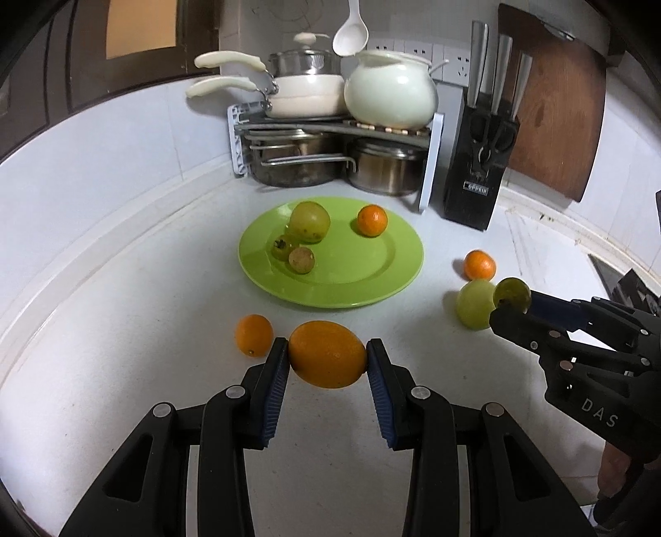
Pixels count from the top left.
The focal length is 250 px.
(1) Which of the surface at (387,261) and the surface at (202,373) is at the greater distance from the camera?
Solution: the surface at (387,261)
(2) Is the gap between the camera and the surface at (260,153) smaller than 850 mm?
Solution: yes
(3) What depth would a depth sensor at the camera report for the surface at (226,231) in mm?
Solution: 346 mm
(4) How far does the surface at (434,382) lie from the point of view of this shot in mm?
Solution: 184 mm
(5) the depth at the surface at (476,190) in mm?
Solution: 334 mm
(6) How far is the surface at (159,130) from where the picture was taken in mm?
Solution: 308 mm
